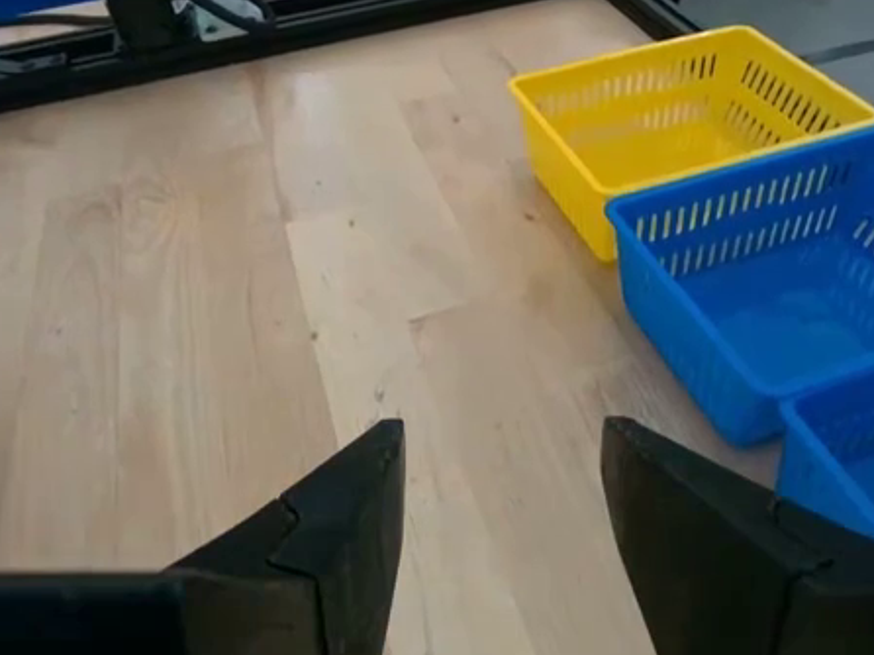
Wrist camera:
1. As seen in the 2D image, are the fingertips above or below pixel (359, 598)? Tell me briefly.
The fingertips appear above pixel (359, 598) in the 2D image.
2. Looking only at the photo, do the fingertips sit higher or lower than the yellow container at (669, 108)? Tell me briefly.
The fingertips are lower in the photo.
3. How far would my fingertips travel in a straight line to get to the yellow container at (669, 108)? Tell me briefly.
Looks like 33.9 cm.
